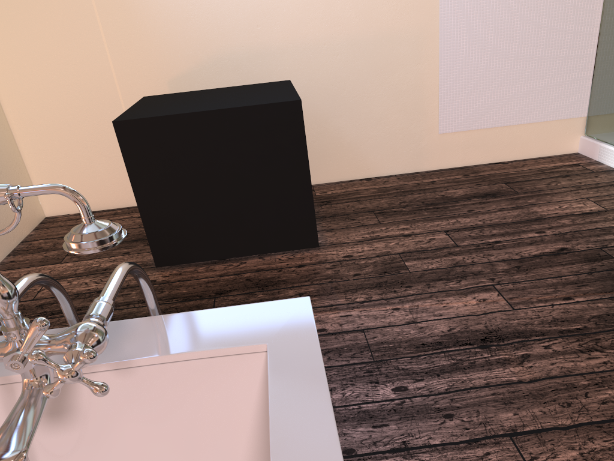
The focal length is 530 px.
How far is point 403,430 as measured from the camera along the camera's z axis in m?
1.60

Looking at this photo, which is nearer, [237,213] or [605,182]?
[237,213]

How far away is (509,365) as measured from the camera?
1808mm

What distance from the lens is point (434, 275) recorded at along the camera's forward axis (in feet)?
7.93

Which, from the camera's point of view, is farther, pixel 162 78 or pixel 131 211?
pixel 131 211

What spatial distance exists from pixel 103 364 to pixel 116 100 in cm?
295

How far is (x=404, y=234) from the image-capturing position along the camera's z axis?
2.87 meters

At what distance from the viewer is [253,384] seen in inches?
36.2

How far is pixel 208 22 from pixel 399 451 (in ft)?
9.21

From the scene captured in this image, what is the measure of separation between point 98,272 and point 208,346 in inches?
83.7

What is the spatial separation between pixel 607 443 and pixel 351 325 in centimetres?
95

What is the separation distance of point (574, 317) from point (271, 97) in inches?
65.7

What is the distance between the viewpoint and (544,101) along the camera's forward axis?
12.2 feet

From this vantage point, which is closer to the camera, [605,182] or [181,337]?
[181,337]

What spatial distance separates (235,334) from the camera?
93 cm

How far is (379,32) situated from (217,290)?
204 cm

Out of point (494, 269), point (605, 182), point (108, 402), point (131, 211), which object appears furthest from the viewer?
point (131, 211)

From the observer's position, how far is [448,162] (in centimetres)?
384

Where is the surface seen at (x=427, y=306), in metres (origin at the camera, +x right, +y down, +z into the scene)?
(0.50, 0.22, 2.19)

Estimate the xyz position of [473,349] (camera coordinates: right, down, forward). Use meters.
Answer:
(0.60, 0.35, 1.90)

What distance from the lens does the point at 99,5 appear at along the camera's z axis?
320cm

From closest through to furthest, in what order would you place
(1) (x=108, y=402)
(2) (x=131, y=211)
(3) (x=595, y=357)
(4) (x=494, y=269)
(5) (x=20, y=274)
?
(1) (x=108, y=402) → (3) (x=595, y=357) → (4) (x=494, y=269) → (5) (x=20, y=274) → (2) (x=131, y=211)

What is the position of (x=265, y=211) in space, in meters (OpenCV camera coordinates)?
(-0.21, -0.20, 2.70)
